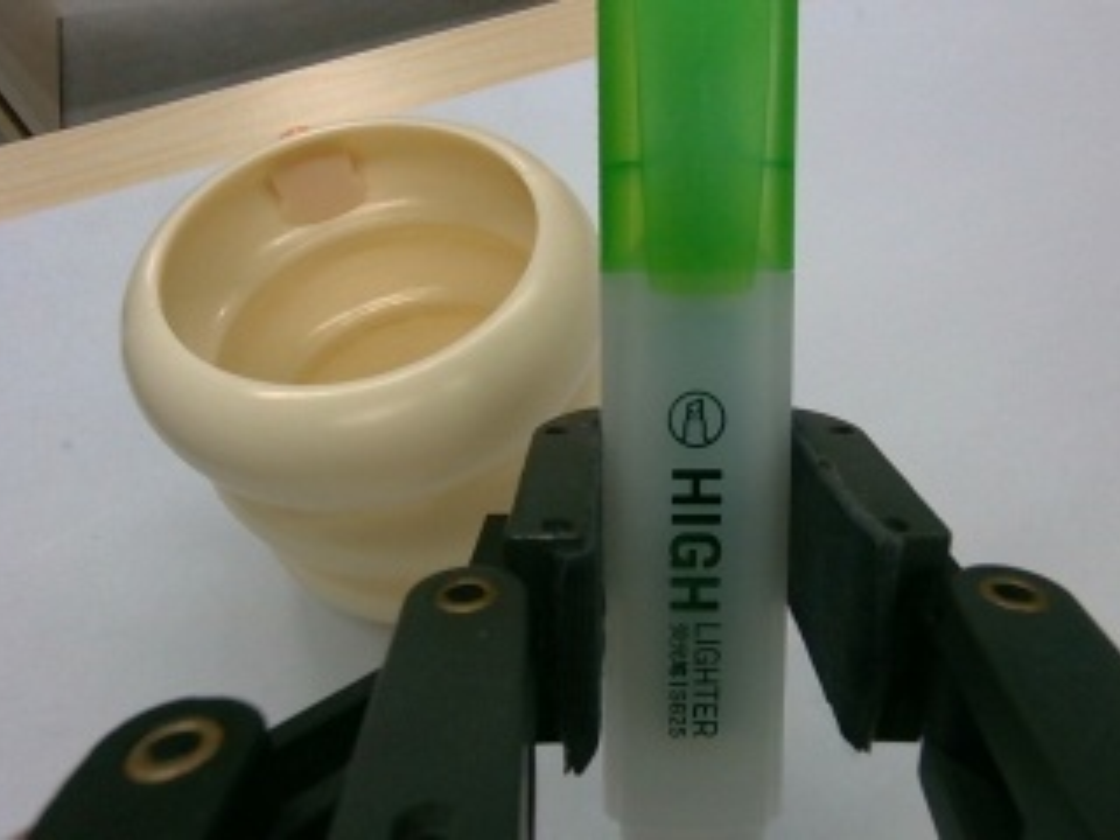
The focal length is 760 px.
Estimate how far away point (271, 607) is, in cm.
21.9
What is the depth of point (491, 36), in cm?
42.9
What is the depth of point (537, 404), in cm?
15.0
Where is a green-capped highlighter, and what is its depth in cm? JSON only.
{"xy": [694, 54], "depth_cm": 7.8}
